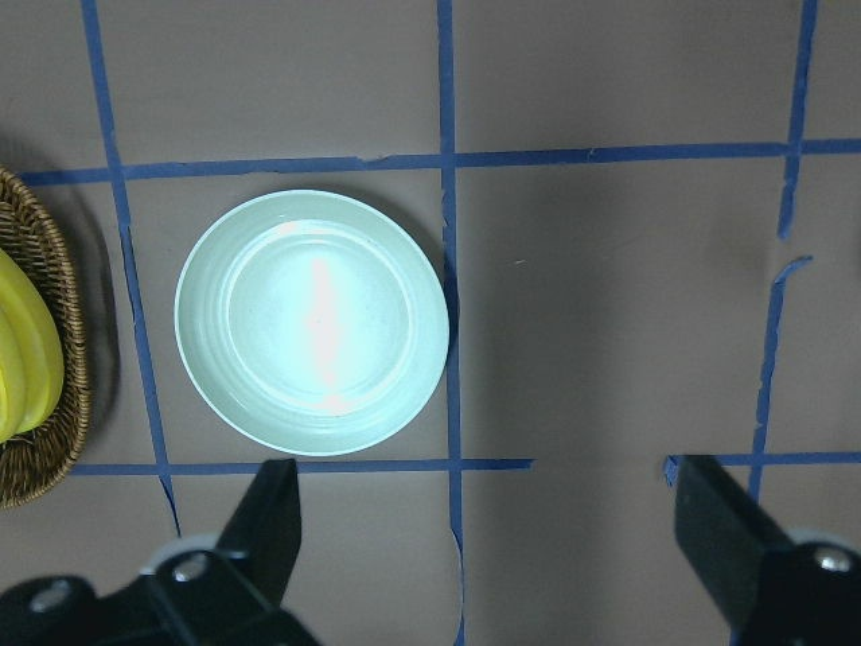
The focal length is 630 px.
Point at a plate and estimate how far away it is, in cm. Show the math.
Pixel: (312, 316)
Edges: (213, 225), (409, 421)
Apparent size = sqrt((409 - 213)**2 + (421 - 225)**2) = 277 px
Actual size ~ 20.0 cm
Depth = focal length * actual size / apparent size = 630 * 20.0 / 277 = 45.5 cm
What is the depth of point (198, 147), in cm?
44.5
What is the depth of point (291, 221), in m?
0.45
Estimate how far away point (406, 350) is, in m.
0.47
